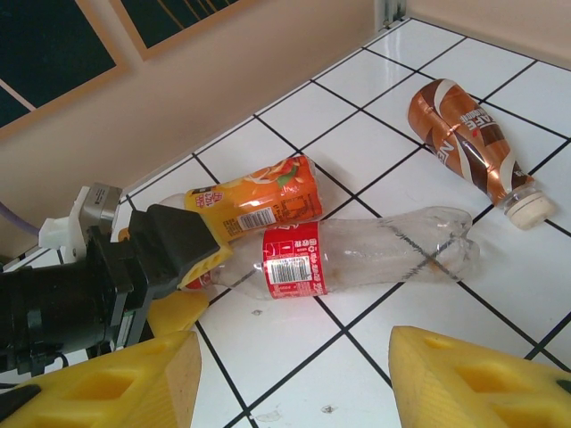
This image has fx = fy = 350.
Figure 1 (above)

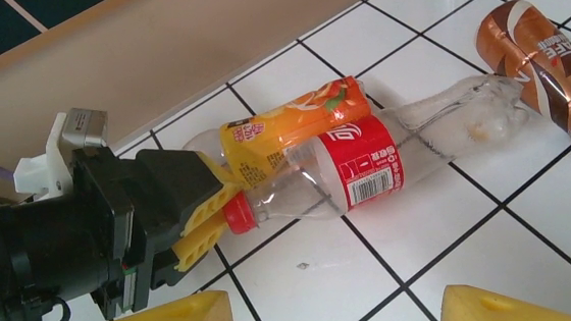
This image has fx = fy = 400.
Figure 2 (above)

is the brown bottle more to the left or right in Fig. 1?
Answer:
right
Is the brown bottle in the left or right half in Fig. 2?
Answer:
right
